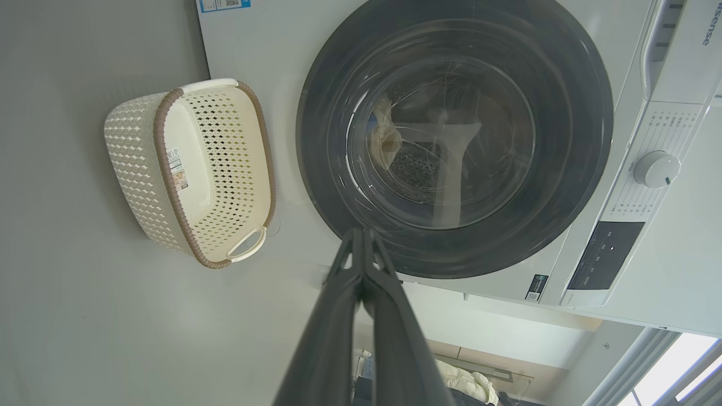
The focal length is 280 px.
Q: Depth order question: does the surface at 161,338 come after the surface at 416,21 going away from the camera?
A: yes
Q: Depth order question: does the surface at 330,182 come after the surface at 140,164 going away from the camera?
A: yes
Q: Depth order question: does the surface at 541,92 come after the surface at 629,259 going away from the camera?
A: no
Q: Is the surface at 555,63 nearer than 250 millimetres to the camera or not?
A: no
Q: dist the surface at 416,21 to the surface at 140,164?
A: approximately 398 millimetres
Q: how far is the surface at 629,259 from the surface at 330,182 in real life
A: approximately 541 millimetres
